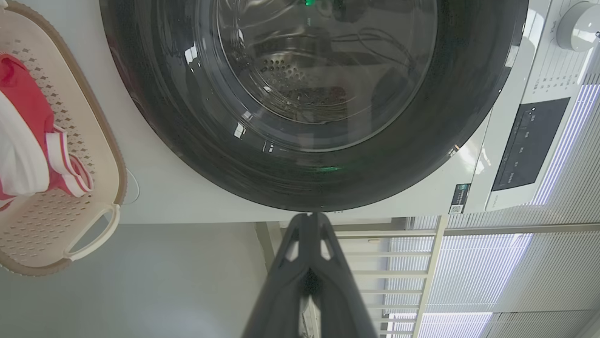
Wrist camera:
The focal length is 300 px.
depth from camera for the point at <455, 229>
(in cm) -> 181.9 cm
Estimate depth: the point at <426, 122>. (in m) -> 0.410 m
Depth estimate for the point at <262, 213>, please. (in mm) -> 556 mm
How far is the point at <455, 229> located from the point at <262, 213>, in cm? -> 167.9 cm
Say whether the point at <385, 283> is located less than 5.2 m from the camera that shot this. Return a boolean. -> true
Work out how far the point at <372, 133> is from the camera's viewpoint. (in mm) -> 443 mm
